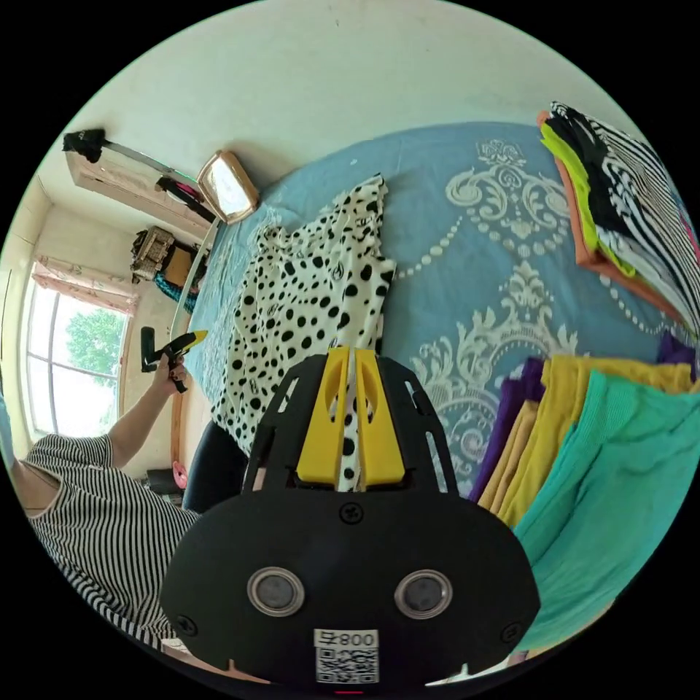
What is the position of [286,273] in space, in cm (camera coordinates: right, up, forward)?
(-18.2, 23.0, 52.3)

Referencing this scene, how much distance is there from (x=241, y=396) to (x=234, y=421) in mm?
83

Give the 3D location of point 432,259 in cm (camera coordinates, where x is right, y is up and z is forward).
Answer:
(13.8, 16.7, 31.3)

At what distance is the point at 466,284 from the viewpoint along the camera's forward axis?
0.905 ft

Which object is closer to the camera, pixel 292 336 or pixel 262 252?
pixel 292 336

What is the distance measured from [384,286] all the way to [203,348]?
911 mm

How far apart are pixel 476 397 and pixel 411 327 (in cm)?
14.5

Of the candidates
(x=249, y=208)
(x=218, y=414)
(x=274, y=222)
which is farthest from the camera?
(x=249, y=208)

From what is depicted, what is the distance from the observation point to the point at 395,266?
34.4 centimetres

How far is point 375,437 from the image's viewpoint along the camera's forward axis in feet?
0.23

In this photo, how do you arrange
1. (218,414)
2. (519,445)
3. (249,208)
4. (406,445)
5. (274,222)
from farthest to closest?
(249,208) → (274,222) → (218,414) → (519,445) → (406,445)

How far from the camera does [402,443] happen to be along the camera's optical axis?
0.226 ft

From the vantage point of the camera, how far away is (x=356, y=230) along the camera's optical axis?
0.40 metres

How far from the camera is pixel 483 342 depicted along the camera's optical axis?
0.25 metres

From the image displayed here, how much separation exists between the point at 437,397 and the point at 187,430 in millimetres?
3796

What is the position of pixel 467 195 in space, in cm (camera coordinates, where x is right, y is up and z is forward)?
(22.6, 31.5, 28.7)

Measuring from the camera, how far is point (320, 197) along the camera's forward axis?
21.07 inches

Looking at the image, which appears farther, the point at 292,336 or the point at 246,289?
the point at 246,289

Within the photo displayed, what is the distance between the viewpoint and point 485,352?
0.25m

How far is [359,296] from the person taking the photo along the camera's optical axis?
0.35 metres

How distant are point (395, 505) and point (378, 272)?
36.2cm

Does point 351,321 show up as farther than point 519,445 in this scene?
Yes

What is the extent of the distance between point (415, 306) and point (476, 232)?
0.18m
